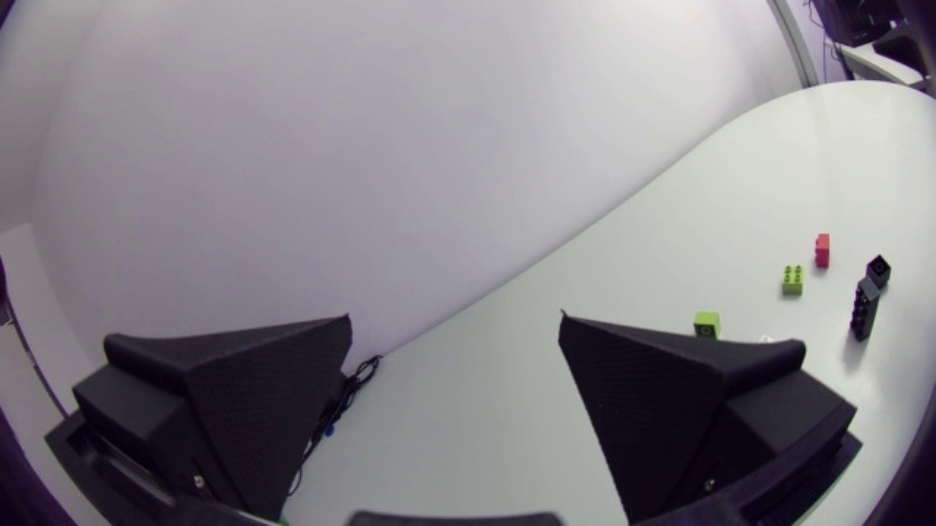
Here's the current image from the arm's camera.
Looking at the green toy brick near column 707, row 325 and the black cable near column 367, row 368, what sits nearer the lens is the green toy brick.
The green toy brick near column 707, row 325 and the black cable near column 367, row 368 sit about 814 mm from each other.
